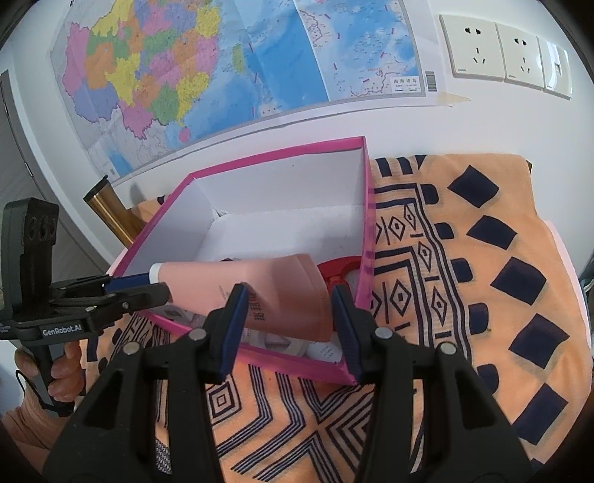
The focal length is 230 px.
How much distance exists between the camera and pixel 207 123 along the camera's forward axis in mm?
350

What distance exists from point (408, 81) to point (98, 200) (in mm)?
643

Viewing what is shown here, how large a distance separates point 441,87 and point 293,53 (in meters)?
0.198

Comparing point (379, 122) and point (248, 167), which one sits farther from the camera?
point (248, 167)

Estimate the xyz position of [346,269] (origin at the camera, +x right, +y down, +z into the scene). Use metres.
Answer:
(0.062, 0.038, 0.238)

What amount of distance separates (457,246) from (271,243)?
25.4cm

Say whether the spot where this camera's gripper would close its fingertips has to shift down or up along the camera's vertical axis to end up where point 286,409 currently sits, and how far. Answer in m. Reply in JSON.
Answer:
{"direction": "down", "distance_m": 0.122}

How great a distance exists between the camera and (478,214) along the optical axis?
0.772 feet

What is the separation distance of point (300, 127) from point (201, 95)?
0.180 meters

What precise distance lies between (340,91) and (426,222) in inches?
8.18

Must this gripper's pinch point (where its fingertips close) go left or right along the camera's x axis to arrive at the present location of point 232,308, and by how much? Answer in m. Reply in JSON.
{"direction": "left", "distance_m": 0.025}

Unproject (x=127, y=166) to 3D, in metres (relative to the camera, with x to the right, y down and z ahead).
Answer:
(-0.453, -0.192, 0.504)

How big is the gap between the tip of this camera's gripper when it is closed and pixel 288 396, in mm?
121

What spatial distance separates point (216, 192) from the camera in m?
0.380

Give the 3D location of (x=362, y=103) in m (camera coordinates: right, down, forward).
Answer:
(0.097, -0.173, 0.256)

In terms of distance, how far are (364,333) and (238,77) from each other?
350mm

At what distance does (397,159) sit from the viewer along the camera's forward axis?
27.7 centimetres

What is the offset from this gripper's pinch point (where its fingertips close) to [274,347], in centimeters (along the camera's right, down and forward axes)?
(-1.6, 7.7, 8.2)

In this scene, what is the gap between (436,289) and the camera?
0.660 ft

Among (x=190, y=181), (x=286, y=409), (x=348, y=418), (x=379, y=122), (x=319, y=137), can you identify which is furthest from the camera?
(x=190, y=181)

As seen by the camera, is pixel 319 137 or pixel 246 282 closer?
pixel 246 282

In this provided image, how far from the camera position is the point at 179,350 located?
6.6 cm

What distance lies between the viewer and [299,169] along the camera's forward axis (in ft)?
0.975

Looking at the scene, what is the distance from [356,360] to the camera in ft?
0.228

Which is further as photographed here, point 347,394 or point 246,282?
point 347,394

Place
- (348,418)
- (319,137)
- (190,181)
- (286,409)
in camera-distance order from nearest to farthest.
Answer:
(348,418)
(286,409)
(319,137)
(190,181)

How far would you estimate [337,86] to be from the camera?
0.249 m
